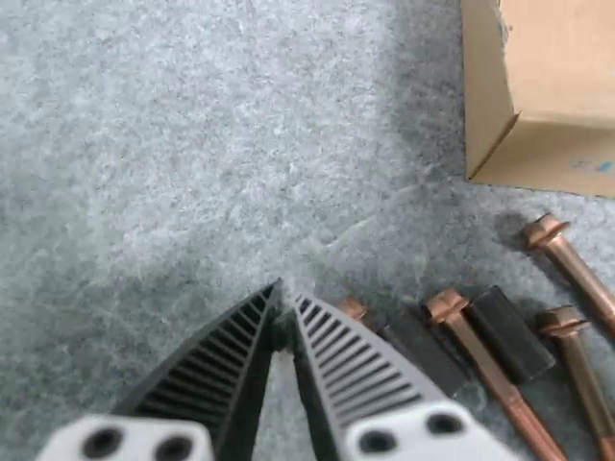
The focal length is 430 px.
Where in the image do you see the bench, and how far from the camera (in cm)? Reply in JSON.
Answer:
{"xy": [191, 145], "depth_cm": 20.1}

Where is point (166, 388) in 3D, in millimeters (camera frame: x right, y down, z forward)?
(-29, 32, 89)

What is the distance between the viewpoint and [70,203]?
19.1 cm

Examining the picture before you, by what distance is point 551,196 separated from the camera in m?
0.192

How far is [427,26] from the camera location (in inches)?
9.03

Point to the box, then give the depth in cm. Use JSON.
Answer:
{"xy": [547, 87], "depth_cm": 21.4}

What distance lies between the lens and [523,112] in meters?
0.150

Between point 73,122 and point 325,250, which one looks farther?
point 73,122

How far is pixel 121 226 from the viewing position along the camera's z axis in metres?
0.186

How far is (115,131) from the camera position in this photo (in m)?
0.204

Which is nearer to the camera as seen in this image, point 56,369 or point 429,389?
point 429,389

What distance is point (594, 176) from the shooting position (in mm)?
177

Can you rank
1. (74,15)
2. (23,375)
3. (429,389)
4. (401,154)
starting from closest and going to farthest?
(429,389) → (23,375) → (401,154) → (74,15)

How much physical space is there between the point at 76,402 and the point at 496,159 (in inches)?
7.31

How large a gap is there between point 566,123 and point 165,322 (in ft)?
0.536

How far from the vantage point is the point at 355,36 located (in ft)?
0.745

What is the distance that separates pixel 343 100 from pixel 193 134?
0.074 meters

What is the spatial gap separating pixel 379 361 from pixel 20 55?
0.238 meters

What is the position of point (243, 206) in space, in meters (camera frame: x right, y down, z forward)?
(-0.028, -0.010, 0.190)
